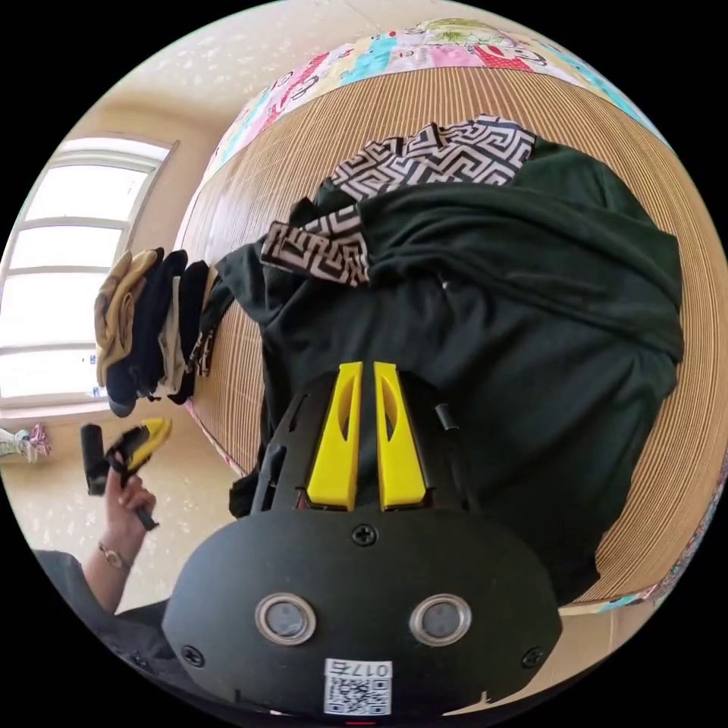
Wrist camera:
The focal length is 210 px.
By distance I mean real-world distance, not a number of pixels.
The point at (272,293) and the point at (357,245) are 4.5 inches apart.
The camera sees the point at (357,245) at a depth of 7.3 inches.
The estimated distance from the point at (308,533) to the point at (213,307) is 17.4 inches.
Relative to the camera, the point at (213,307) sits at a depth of 13.4 inches.
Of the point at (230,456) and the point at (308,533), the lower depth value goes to the point at (308,533).
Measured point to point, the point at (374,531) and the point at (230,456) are 16.1 inches apart.
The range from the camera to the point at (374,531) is 1.8 inches.
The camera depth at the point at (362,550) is 1.6 inches.
